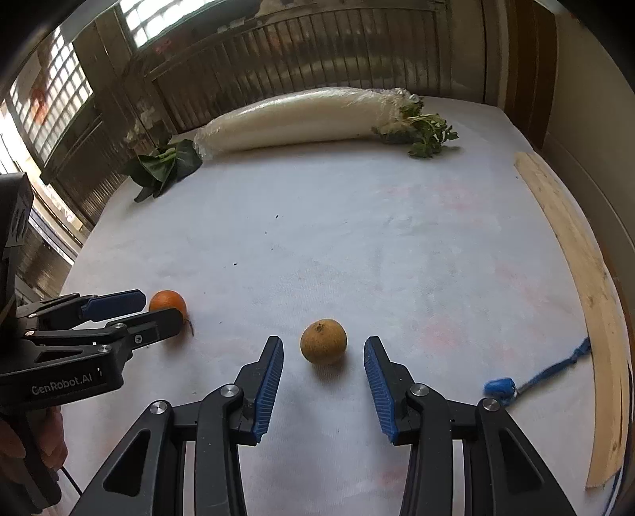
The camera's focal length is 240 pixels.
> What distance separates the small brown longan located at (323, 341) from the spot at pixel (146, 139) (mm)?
708 millimeters
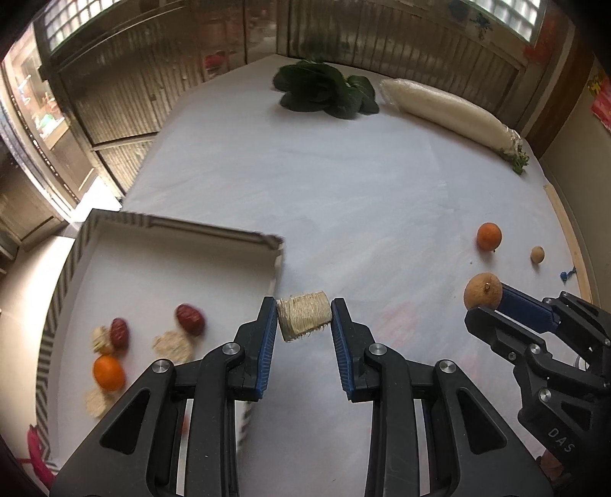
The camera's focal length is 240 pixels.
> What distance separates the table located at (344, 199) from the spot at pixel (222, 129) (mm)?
203 millimeters
